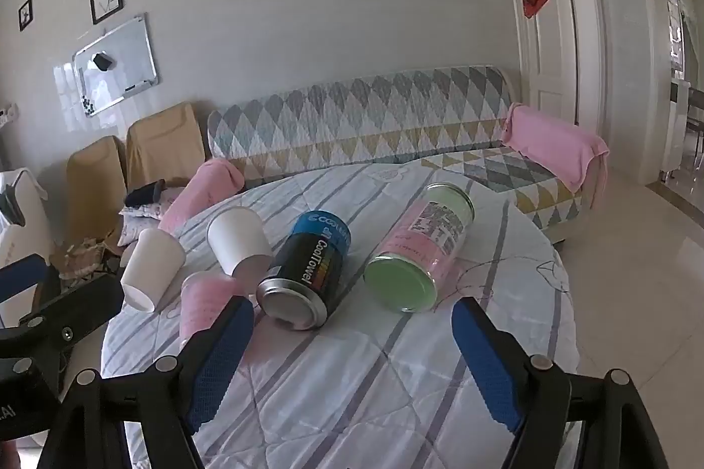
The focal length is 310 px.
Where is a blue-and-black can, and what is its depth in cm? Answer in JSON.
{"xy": [297, 290], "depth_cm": 24.0}
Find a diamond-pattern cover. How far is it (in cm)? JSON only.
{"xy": [416, 113], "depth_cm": 142.9}
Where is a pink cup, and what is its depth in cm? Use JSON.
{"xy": [207, 292], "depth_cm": 23.8}
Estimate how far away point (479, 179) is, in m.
1.21
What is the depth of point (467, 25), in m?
1.42
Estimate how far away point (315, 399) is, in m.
0.20
